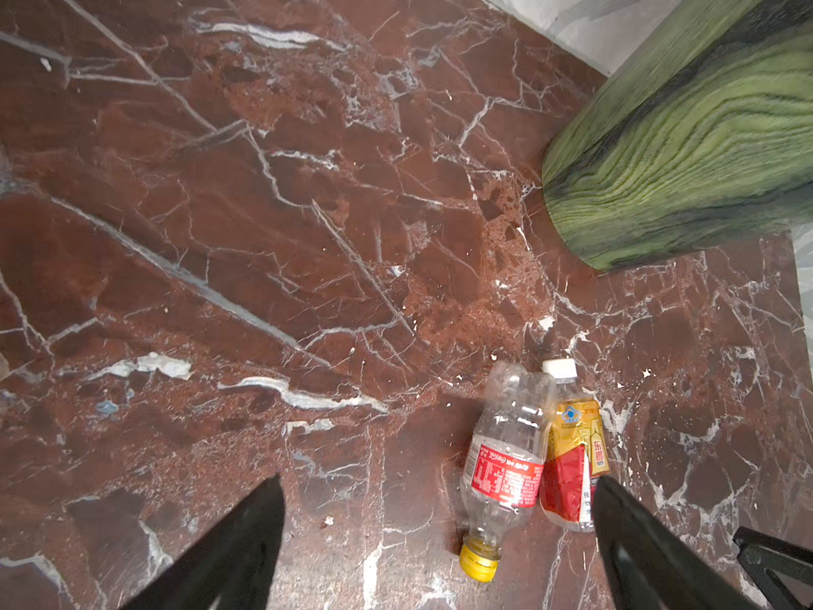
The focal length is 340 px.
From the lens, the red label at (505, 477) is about 26.0 cm away.
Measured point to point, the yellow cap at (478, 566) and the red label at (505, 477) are 7.1 cm apart.
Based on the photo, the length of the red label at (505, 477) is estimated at 5.0 cm.
